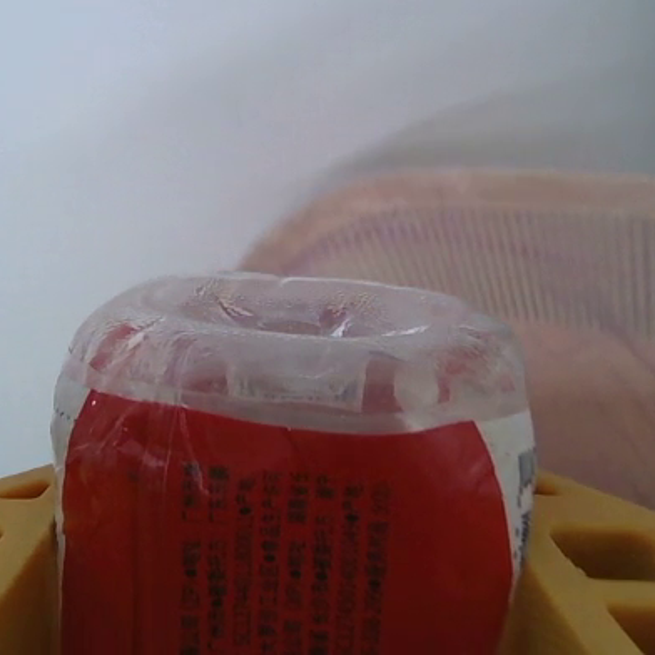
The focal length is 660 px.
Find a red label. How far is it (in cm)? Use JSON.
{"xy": [288, 497], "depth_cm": 6.1}
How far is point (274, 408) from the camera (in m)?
0.063
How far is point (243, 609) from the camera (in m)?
0.062
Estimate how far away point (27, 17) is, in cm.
36.3
